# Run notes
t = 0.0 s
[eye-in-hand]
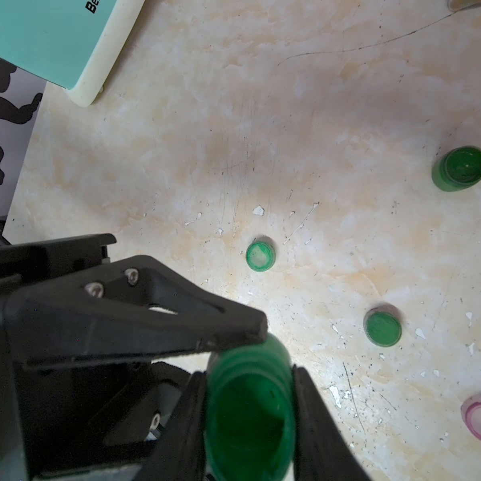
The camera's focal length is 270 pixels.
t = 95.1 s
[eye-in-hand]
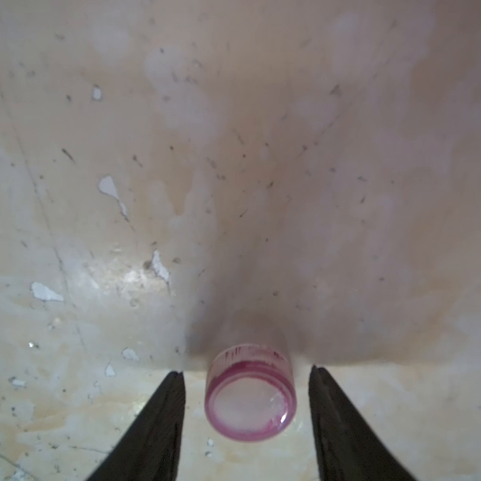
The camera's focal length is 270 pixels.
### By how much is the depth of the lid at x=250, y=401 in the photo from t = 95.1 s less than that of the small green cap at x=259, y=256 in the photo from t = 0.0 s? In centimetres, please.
21.8 centimeters

